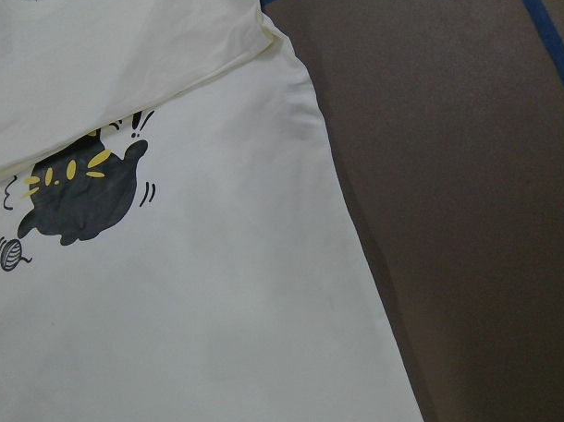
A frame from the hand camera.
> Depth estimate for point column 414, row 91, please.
28.9 cm.
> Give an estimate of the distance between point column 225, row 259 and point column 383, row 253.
11.4 cm.
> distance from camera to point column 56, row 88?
44.5 cm.
